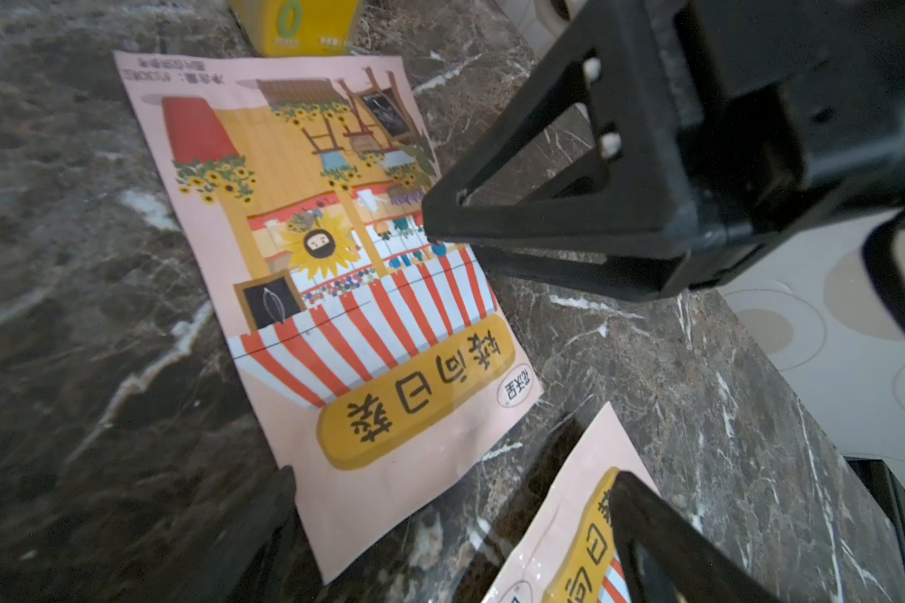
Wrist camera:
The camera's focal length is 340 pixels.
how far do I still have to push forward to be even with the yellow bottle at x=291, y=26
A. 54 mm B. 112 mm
B. 112 mm
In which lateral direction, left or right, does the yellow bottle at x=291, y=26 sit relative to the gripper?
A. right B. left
B. left
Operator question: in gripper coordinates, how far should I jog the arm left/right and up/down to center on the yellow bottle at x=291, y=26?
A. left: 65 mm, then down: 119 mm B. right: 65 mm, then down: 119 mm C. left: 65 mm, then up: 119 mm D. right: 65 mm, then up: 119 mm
C. left: 65 mm, then up: 119 mm
